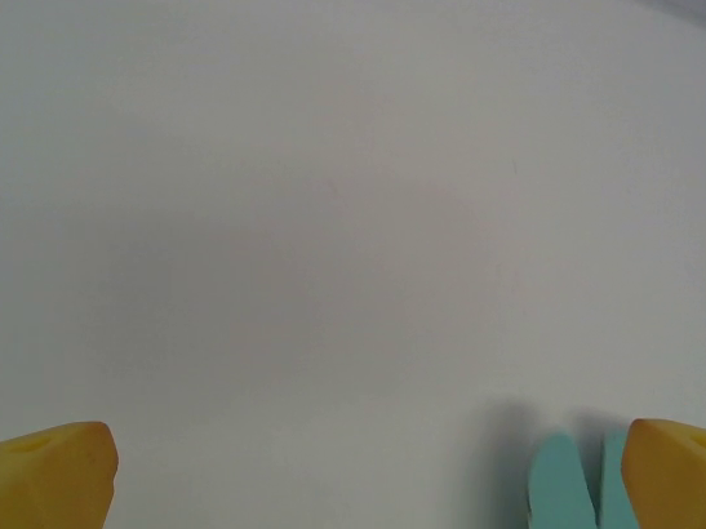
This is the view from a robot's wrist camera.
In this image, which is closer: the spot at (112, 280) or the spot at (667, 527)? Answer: the spot at (667, 527)
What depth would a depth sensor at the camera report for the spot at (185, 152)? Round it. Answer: 21 centimetres
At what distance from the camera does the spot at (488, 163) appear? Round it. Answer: 27 centimetres
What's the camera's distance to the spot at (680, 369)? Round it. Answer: 27 centimetres
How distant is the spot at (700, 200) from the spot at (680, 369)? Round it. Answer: 13 centimetres
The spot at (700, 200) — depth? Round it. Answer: 33 centimetres
